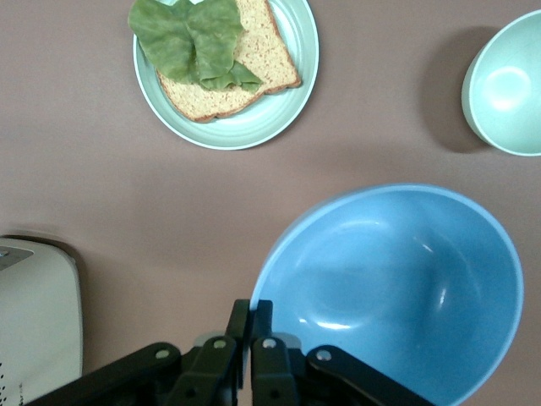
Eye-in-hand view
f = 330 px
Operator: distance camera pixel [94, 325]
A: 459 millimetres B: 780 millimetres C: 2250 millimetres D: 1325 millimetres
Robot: A
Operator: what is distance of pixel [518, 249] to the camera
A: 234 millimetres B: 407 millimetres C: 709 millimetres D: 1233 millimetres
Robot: B
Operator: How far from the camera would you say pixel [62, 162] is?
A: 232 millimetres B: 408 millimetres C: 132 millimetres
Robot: B
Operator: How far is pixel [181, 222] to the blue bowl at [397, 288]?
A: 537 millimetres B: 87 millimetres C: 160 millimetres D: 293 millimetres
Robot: D
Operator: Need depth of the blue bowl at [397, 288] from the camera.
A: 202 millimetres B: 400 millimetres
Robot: A
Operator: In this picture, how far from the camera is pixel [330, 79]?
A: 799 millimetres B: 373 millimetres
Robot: B
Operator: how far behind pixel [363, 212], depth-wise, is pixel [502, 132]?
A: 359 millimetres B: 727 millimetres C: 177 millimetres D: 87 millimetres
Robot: C
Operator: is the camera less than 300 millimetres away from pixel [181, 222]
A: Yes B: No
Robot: B
